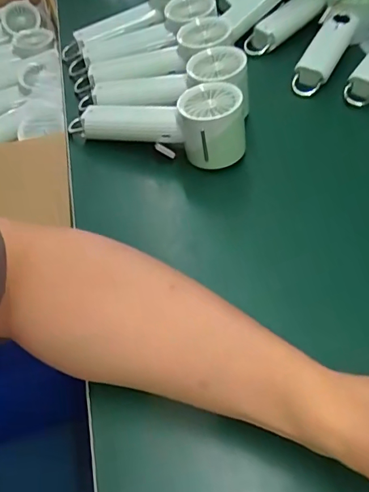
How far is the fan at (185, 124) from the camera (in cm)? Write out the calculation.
Opposite edges: (69, 129), (245, 119)
Physical span ~ 18.0 cm
Span in the image = sqrt((245 - 69)**2 + (129 - 119)**2) = 176 px
Focal length ~ 440 px
Distance from the camera = focal length * physical span / span in the image = 440 * 18.0 / 176 = 45.0 cm
